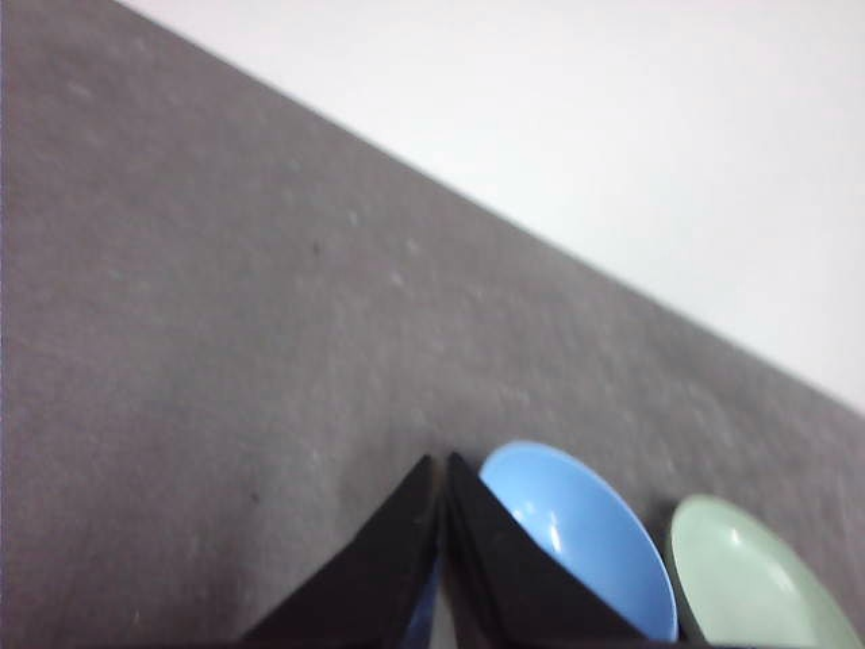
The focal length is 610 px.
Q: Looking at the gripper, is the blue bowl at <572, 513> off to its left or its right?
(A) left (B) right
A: B
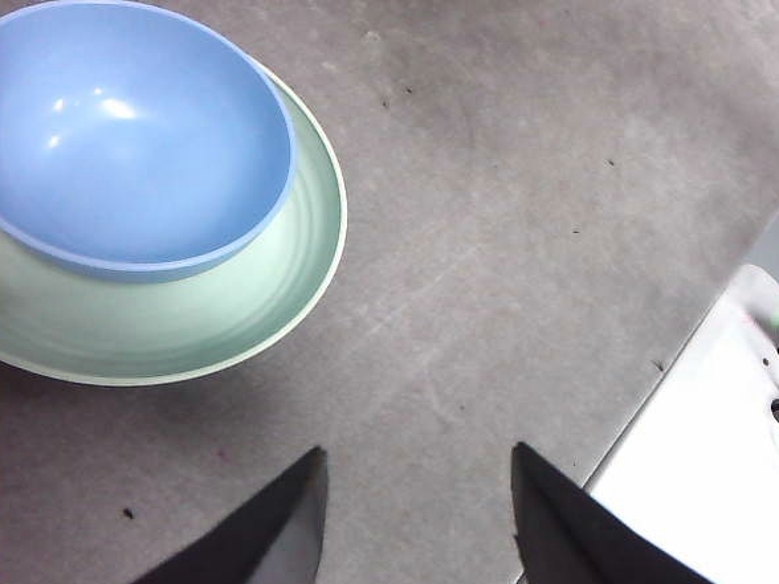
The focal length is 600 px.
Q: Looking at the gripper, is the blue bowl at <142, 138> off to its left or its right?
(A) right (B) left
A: B
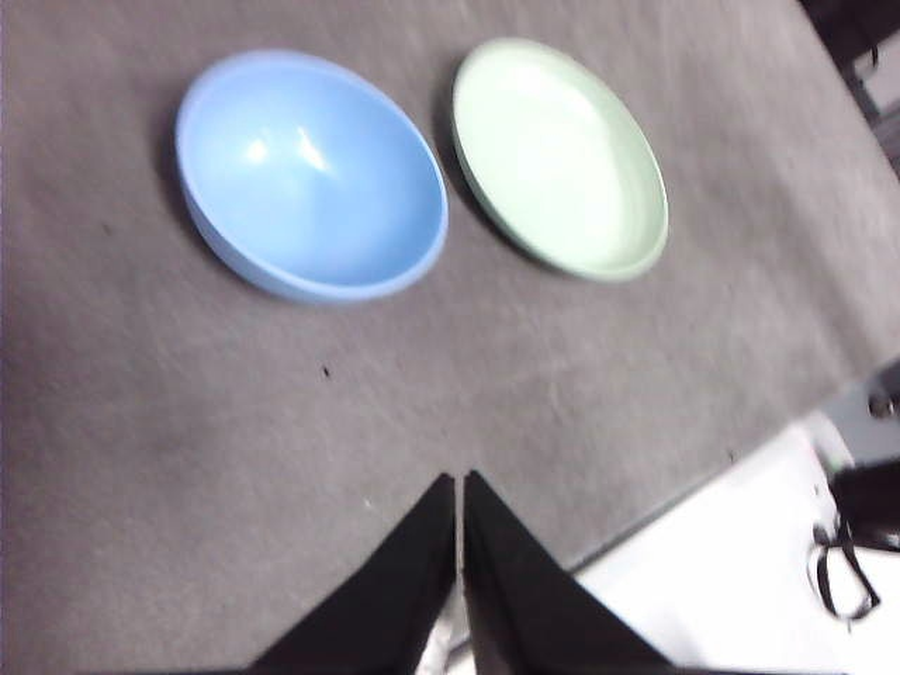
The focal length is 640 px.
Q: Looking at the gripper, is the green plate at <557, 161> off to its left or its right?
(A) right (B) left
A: A
